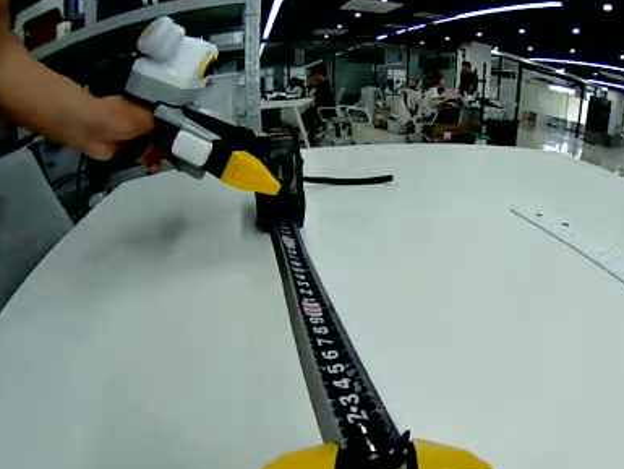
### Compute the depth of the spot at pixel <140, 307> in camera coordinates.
About 22.9 cm.

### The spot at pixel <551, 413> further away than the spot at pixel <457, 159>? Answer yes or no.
No.

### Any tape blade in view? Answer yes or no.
Yes.

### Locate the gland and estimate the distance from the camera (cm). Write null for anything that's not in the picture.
null

